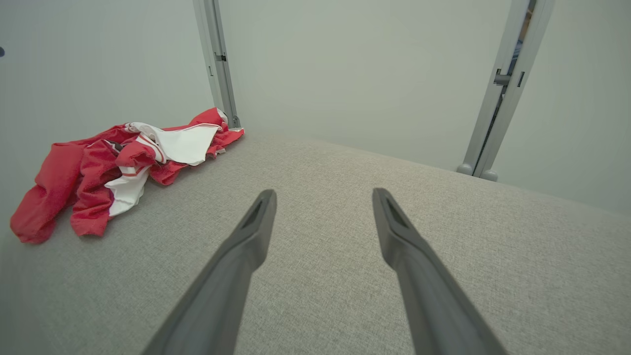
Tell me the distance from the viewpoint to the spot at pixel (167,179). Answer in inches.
14.7 in

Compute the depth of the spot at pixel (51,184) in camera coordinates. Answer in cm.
30.8 cm

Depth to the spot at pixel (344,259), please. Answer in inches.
9.6 in

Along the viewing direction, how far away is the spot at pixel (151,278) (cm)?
24.1 cm

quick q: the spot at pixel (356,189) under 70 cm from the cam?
Yes

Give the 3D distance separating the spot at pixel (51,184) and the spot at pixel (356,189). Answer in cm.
41.5 cm

